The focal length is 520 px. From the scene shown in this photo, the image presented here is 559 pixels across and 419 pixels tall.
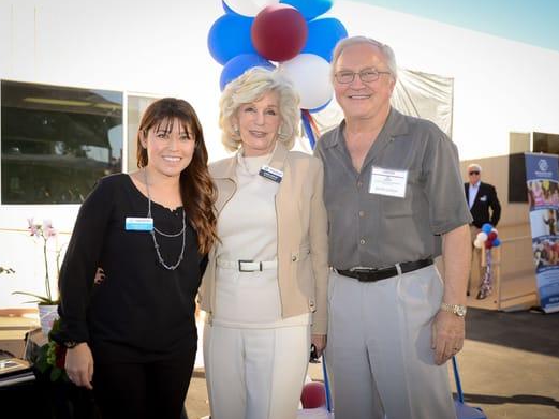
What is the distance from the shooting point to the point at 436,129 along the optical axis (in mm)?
1885

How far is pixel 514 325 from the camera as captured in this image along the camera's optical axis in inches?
242

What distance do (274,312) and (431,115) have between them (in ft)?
22.8

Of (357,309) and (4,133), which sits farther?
(4,133)

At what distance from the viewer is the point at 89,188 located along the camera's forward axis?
19.3 feet

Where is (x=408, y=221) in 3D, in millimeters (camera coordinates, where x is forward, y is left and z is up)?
(1881, -465, -43)

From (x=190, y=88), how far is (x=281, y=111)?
4.32 meters

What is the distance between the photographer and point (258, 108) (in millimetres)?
2000

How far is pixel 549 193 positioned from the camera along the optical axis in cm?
702

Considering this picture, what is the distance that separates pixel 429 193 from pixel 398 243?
21 centimetres

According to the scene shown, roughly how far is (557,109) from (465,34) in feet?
9.73

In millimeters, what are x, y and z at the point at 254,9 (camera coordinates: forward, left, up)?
(3362, 158, 1288)

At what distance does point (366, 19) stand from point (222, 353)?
6.73m

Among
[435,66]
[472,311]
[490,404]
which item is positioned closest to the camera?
[490,404]

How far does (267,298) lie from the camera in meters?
1.88

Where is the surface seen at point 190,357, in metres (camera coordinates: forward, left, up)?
(1.83, 0.31, -0.52)

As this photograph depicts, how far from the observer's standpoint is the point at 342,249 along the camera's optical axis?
196 cm

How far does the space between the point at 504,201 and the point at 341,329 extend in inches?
323

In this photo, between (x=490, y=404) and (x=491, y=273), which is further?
(x=491, y=273)

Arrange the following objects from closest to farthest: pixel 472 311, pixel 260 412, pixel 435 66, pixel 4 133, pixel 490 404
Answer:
pixel 260 412 → pixel 490 404 → pixel 4 133 → pixel 472 311 → pixel 435 66

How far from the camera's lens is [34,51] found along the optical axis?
5.52 metres

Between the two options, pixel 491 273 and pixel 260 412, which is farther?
pixel 491 273

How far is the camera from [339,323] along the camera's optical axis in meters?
1.95
